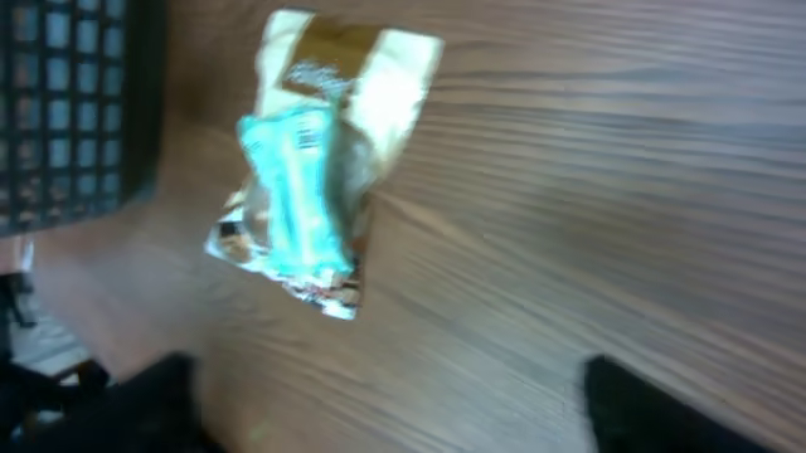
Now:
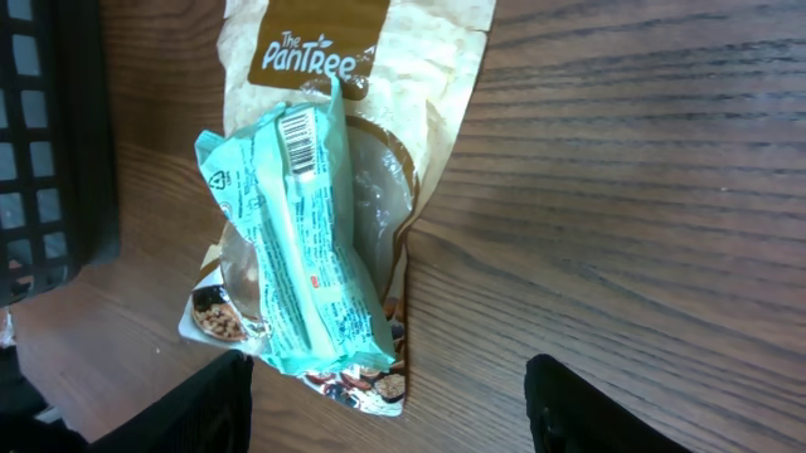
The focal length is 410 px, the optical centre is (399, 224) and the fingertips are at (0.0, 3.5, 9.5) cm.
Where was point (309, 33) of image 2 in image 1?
[319, 63]
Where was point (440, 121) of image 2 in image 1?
[397, 128]
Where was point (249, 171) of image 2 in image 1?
[275, 144]
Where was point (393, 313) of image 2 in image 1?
[354, 246]
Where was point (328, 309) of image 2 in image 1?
[314, 232]
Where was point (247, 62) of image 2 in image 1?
[277, 73]
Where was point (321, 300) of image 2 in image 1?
[311, 226]
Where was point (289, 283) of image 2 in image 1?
[290, 215]
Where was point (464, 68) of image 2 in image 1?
[414, 98]
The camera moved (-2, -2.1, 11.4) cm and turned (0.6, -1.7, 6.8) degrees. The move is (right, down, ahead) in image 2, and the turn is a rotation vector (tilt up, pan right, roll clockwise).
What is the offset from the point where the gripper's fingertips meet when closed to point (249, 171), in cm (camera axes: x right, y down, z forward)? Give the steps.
Match in image 1: (275, 144)
Lens distortion: small
Corrected for the turn = (275, 144) rotated by (-0.6, 1.7, -6.8) degrees = (280, 163)
Parallax in x = 280 - 249 = 31 px
Pixels from centre = 280 - 399 = -119 px
Depth = (focal length · move right - pixels from centre · move ahead) / parallax = (410 · (-2) - (-119) · 11.4) / 31 = (-820 - (-1356.6)) / 31 = 536.6 / 31 = 17.3 cm
Right of the camera = (x - centre x) · depth / focal length = (249 - 399) · 17.3 / 410 = -6.3 cm
Down from the camera = (y - centre y) · depth / focal length = (171 - 224) · 17.3 / 410 = -2.2 cm
From the fingertips = (right, down, depth) - fingertips = (-6.3, -2.2, 17.3) - (0.0, 3.5, 9.5) = (-6.3, -5.7, 7.8) cm
Would closing now pinch that exact spot? no
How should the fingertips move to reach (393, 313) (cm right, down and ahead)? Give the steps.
Match in image 1: (354, 246)
Lens distortion: small
Corrected for the turn = (354, 246) rotated by (-0.6, 1.7, -6.8) degrees = (369, 255)
Parallax in y = 255 - 313 = -58 px
Pixels from centre = 255 - 224 = 31 px
Depth = (focal length · move down - pixels from centre · move ahead) / parallax = (410 · (-2.1) - 31 · 11.4) / (-58) = (-861 - 353.4) / (-58) = -1214.4 / (-58) = 20.9 cm
Right of the camera = (x - centre x) · depth / focal length = (393 - 399) · 20.9 / 410 = -0.3 cm
Down from the camera = (y - centre y) · depth / focal length = (313 - 224) · 20.9 / 410 = 4.5 cm
From the fingertips = (right, down, depth) - fingertips = (-0.3, 4.5, 20.9) - (0.0, 3.5, 9.5) = (-0.3, 1.0, 11.4) cm
Would closing now pinch that exact spot? no
